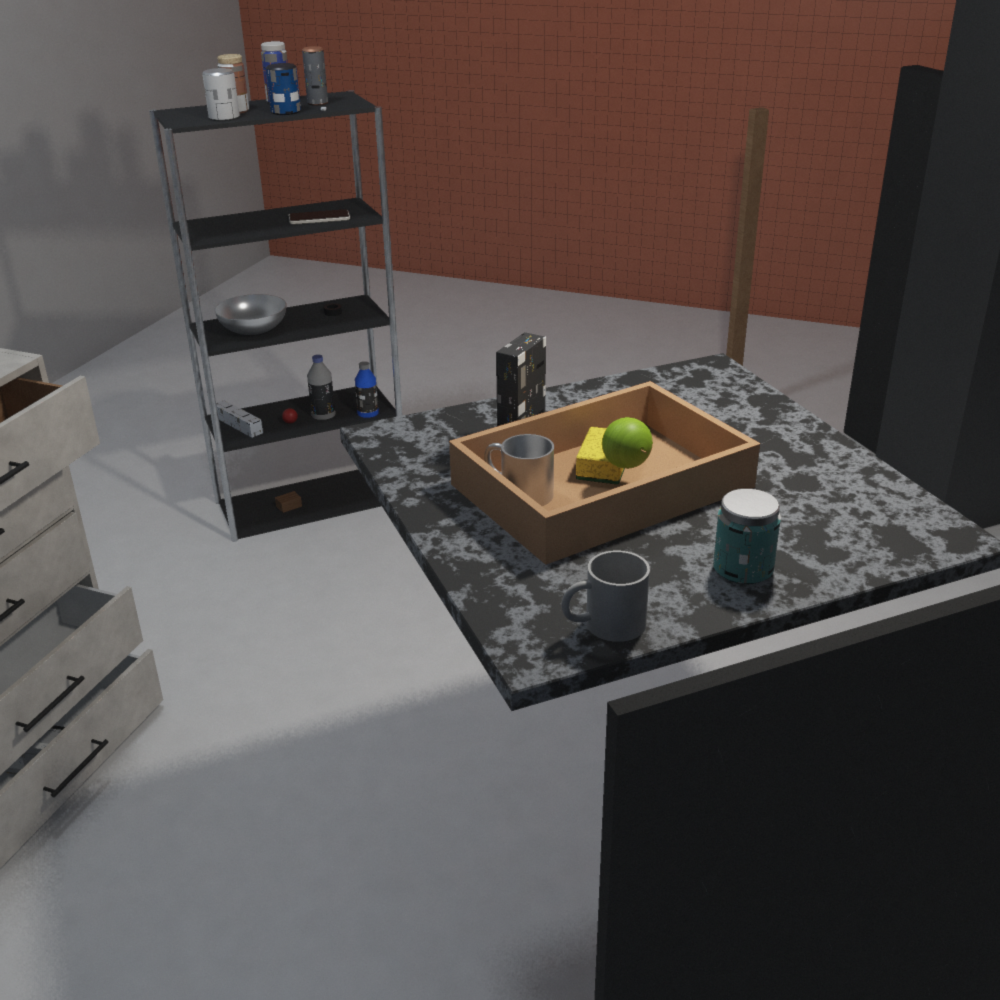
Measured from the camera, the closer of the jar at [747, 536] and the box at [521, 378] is the jar.
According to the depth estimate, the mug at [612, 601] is 1.36 m from the camera.
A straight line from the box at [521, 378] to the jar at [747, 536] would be 0.46 m long.
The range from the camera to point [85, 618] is 2.58 m.
